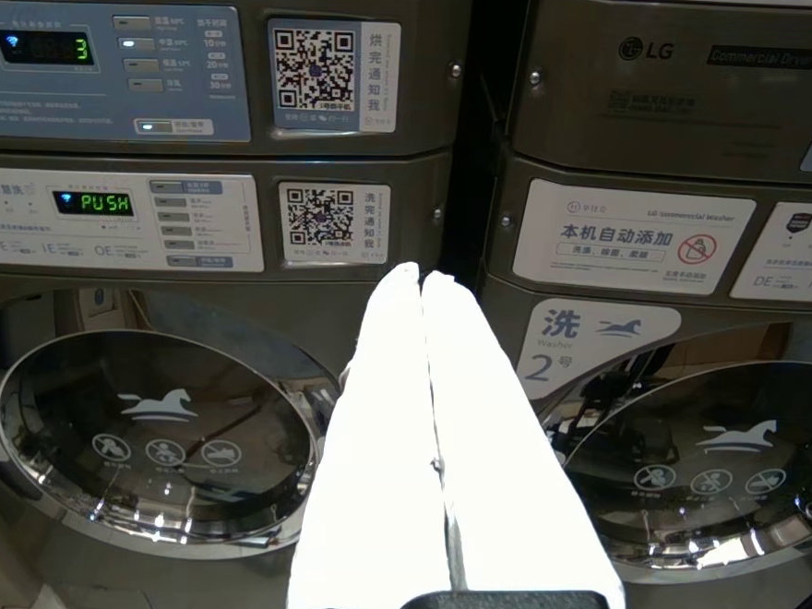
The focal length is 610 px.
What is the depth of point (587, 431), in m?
0.742
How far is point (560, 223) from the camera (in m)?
0.553
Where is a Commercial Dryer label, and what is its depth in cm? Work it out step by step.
Location: (628, 239)
Edges: (520, 228), (734, 249)
Size in pixels = √((734 - 520)² + (249 - 228)²) = 215 px
Actual size ≈ 19.6 cm
Distance from the camera = focal length × actual size / size in pixels = 610 × 19.6 / 215 = 55.6 cm
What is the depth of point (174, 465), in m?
0.847
